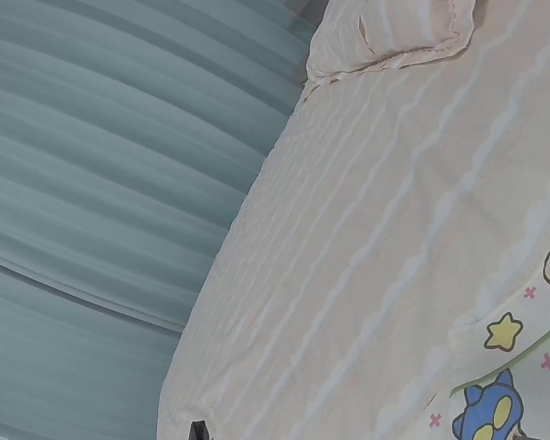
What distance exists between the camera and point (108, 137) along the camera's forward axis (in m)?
1.42

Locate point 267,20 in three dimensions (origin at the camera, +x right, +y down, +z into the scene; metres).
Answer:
(-0.074, -0.920, 1.389)

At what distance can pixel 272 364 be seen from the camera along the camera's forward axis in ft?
1.28

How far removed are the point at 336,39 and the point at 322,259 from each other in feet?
1.69

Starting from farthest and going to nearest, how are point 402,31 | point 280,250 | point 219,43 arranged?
1. point 219,43
2. point 280,250
3. point 402,31

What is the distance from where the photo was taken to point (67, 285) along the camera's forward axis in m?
1.56

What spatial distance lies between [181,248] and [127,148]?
536 millimetres

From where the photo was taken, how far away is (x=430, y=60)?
36.7 centimetres

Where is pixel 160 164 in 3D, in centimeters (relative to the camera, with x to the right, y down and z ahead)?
(-53.3, -26.4, 148.2)

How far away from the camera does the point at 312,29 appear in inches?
55.78

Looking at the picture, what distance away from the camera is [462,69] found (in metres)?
0.29

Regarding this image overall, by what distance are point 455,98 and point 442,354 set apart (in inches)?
10.03

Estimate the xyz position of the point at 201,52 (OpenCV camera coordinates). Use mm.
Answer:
(-346, -746, 1382)

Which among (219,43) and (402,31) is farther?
(219,43)

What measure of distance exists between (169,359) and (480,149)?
1928 mm

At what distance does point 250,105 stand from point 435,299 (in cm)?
141.7

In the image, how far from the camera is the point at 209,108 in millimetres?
1446

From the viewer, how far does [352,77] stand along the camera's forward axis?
0.63m

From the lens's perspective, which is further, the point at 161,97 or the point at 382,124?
the point at 161,97

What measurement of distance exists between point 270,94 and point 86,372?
1.87 metres

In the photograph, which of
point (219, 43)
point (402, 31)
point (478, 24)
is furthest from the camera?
point (219, 43)

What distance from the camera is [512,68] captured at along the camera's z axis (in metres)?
0.22

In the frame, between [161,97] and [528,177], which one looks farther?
[161,97]
